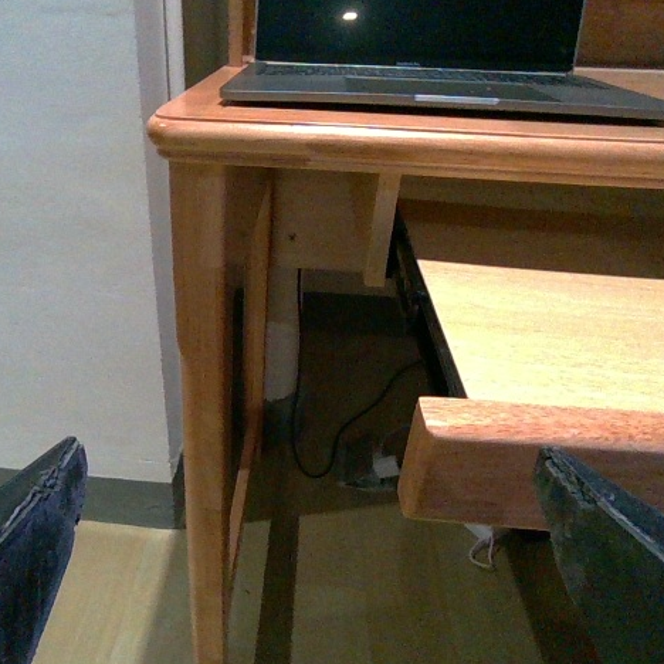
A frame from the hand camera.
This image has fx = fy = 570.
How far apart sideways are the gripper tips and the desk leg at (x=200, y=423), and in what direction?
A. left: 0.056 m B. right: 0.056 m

A. left: 0.056 m

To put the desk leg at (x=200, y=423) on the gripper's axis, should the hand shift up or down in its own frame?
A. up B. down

B. down

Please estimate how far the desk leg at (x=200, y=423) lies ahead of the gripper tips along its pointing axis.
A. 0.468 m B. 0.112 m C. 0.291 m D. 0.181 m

C. 0.291 m

